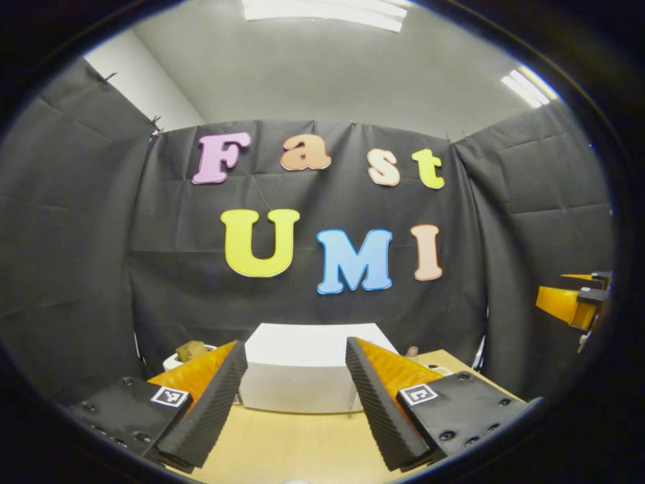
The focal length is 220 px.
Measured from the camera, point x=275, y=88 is 1.77 meters away.
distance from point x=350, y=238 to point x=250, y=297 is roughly 0.54 meters
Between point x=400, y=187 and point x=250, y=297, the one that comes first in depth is point x=250, y=297.
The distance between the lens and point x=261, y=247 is 0.91 meters.
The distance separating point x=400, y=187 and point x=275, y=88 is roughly 1.97 meters.
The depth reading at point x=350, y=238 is 0.98 meters.
